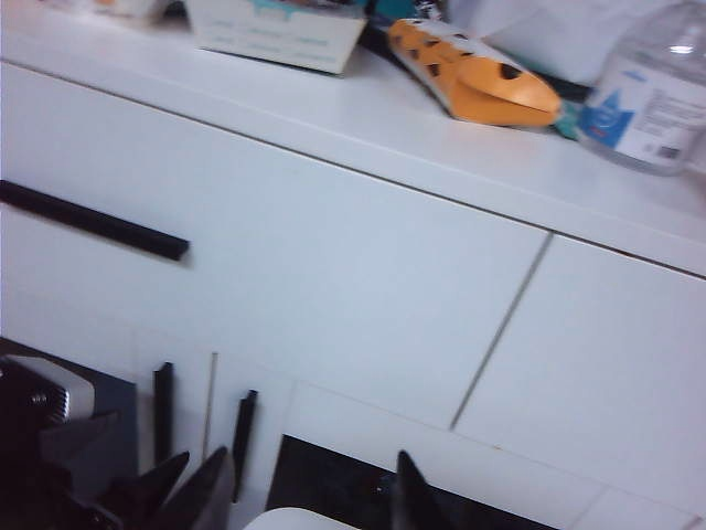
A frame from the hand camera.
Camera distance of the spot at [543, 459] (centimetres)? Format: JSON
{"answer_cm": 39.3}
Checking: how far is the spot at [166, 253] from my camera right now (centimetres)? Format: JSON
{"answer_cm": 35.2}
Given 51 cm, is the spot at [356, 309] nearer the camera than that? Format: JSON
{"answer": true}
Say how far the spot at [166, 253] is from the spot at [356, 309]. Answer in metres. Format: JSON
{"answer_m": 0.139}
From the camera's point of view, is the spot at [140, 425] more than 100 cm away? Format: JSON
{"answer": false}
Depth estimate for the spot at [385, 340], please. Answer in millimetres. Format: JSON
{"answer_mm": 365}
